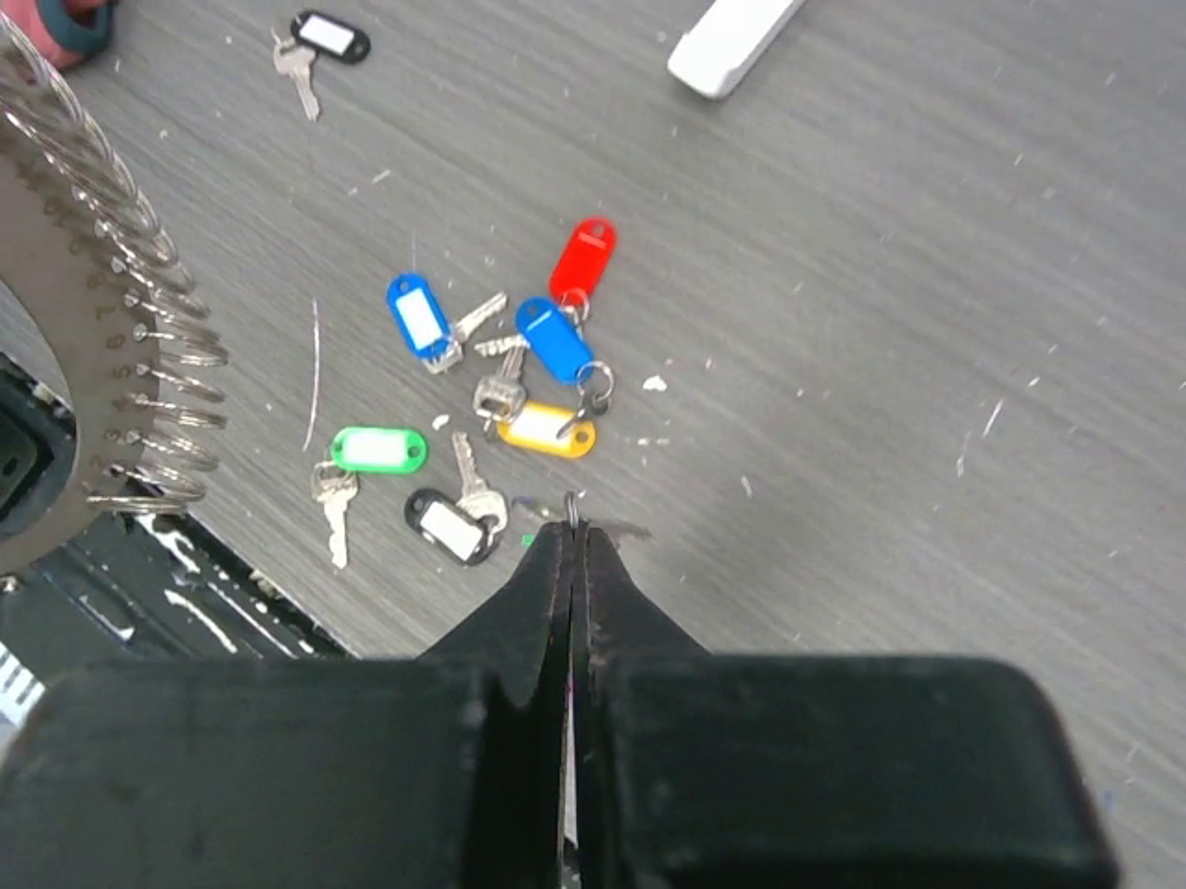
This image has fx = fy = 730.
To crop the blue-tagged key @ <542, 323> out of the photo while keeping the black-tagged key @ <434, 517>, which edge should you trim from: bottom or top?

Top.

Tapping the green-tagged key @ <364, 449> on its right side as the camera sees it: will that move the green-tagged key @ <364, 449> away from the blue-tagged key @ <542, 323>?

Yes.

If the green-tagged key @ <364, 449> started tipping sideways toward the red-tagged key @ <582, 263>, which side of the green-tagged key @ <364, 449>, left or right as the camera sees it, would need a brace?

Right.

